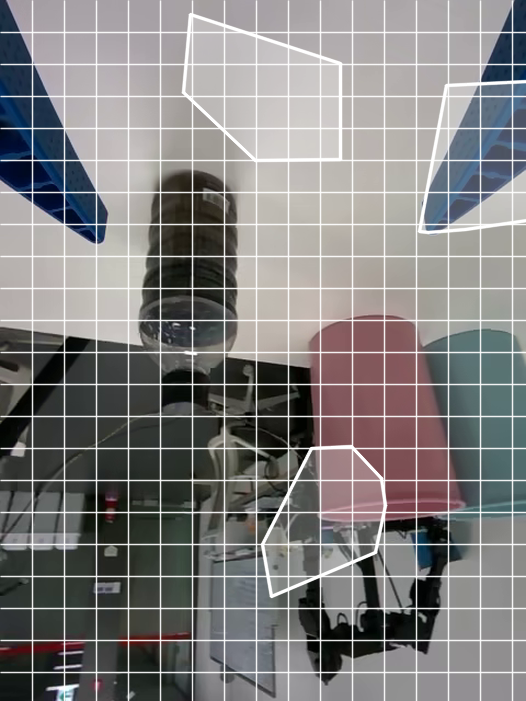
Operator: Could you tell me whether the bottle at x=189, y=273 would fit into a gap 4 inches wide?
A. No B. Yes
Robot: B. Yes
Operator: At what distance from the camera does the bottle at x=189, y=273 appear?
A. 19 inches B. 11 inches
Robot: B. 11 inches
